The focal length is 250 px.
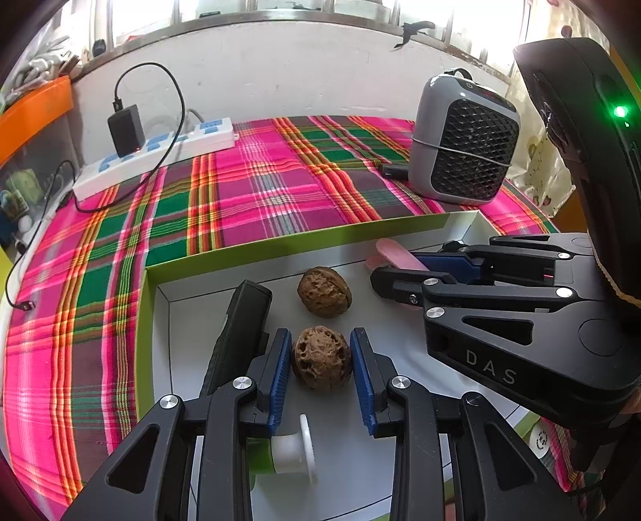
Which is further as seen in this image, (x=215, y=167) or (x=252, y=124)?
(x=252, y=124)

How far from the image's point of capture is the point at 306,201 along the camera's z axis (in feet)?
0.681

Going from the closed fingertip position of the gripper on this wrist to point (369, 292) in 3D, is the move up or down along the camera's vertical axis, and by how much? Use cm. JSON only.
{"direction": "up", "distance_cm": 2.2}

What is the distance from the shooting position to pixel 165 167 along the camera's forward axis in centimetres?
24.8

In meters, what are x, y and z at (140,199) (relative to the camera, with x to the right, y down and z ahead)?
(-0.194, -0.079, 0.207)

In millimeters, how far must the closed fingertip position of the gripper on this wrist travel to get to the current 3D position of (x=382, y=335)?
37

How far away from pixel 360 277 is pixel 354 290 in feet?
0.037

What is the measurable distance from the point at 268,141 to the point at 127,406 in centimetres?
32.5

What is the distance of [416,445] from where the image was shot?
4.9cm

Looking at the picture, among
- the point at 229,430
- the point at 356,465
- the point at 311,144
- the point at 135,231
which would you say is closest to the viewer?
the point at 229,430

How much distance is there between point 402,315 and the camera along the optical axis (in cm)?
14.4

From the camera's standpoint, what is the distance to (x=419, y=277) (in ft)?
0.382

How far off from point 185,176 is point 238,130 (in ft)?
0.487

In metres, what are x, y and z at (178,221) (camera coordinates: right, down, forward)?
(-0.122, -0.044, 0.184)

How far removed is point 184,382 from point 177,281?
57mm

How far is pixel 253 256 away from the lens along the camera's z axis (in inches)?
5.20

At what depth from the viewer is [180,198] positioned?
205 mm

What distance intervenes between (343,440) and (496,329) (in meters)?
0.085

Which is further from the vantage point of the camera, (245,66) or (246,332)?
(245,66)

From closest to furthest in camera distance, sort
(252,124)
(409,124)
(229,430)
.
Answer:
(229,430) → (252,124) → (409,124)

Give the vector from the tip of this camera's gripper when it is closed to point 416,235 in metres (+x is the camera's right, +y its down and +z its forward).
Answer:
(0.069, -0.061, 0.035)

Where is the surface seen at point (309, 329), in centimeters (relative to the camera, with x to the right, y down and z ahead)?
(-0.5, 2.6, 11.0)

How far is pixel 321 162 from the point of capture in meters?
0.260

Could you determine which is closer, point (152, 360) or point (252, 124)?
point (152, 360)

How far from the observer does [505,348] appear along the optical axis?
0.053 m

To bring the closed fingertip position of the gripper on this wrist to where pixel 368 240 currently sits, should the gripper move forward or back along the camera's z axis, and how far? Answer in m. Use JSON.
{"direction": "forward", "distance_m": 0.022}

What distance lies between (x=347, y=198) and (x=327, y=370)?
164mm
